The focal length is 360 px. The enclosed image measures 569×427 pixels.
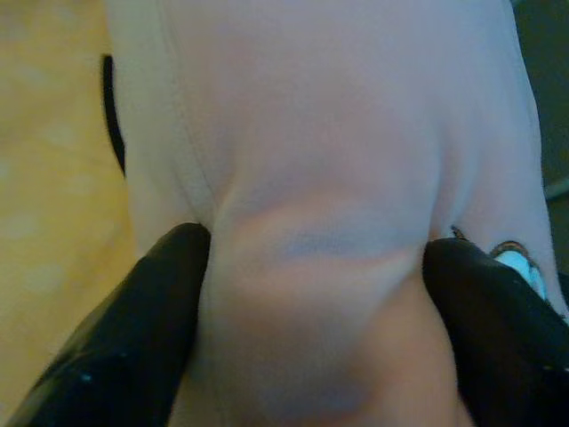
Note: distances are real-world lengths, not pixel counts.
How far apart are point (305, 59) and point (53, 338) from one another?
116 millimetres

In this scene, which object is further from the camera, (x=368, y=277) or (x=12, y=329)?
(x=12, y=329)

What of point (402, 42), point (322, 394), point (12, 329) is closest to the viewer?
point (322, 394)

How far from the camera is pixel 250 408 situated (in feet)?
0.223

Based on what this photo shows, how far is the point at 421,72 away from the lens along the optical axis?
0.088m

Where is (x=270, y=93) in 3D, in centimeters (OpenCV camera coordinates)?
(-0.4, -2.5, 7.4)

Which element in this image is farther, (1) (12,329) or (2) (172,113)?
(1) (12,329)

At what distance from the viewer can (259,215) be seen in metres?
0.072

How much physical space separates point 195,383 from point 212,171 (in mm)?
46

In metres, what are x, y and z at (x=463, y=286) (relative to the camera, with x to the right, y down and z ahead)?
(0.036, 0.014, 0.073)

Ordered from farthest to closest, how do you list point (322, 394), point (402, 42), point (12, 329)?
1. point (12, 329)
2. point (402, 42)
3. point (322, 394)

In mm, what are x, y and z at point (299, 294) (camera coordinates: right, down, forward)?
(2, 14, 66)

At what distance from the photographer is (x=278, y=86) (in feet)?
0.242

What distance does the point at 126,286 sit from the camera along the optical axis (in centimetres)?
6.6

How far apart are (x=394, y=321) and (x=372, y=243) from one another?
0.016m

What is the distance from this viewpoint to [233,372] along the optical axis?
7.1 cm

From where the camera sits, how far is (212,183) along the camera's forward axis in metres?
0.083

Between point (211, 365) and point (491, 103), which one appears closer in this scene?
point (211, 365)

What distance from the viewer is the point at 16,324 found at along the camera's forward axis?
0.365 ft

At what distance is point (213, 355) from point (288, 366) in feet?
0.055

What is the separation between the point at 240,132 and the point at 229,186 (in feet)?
0.039

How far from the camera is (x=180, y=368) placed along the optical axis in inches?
2.70

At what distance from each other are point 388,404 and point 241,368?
2.8 centimetres
